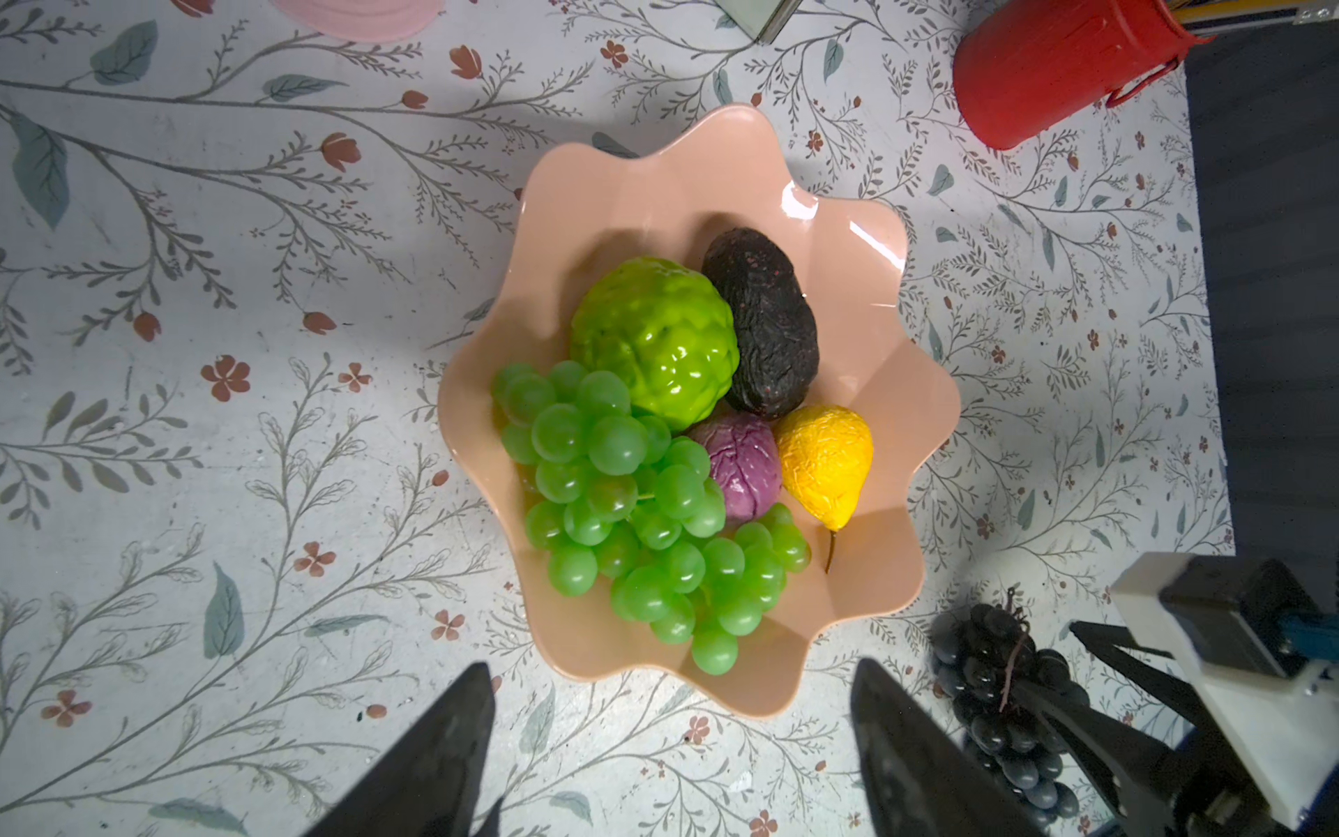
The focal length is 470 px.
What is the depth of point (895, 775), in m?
0.077
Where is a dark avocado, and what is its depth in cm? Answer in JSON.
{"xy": [746, 266], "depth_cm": 21.9}
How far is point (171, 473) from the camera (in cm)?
18.7
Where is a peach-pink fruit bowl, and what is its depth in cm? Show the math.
Pixel: (607, 210)
Opposite edges: (617, 158), (792, 698)
Size in pixels = sqrt((792 - 617)**2 + (698 - 158)**2) = 568 px
Actual size ~ 23.9 cm
Distance = focal length * actual size / size in pixels = 470 * 23.9 / 568 = 19.8 cm
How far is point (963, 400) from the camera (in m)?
0.356
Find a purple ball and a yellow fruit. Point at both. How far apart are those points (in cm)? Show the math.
Purple ball: pixel (736, 440), depth ~ 21.6 cm
Yellow fruit: pixel (825, 443), depth ~ 23.0 cm
Offset in the image plane ~ 4.5 cm
Depth offset = 23.0 - 21.6 = 1.4 cm
Distance = sqrt(offset in the image plane**2 + depth offset**2) = sqrt(4.5**2 + 1.4**2) = 4.7 cm
